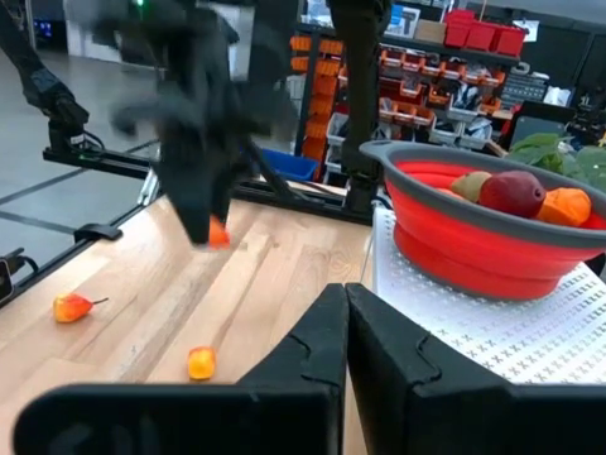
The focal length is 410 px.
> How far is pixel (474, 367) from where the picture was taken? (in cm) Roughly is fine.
6 cm
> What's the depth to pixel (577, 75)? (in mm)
4561 mm
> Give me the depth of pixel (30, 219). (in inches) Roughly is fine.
92 in
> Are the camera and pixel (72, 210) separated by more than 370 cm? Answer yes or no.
no
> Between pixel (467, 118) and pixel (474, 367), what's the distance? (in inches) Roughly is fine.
96 in
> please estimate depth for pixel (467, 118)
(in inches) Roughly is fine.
89 in
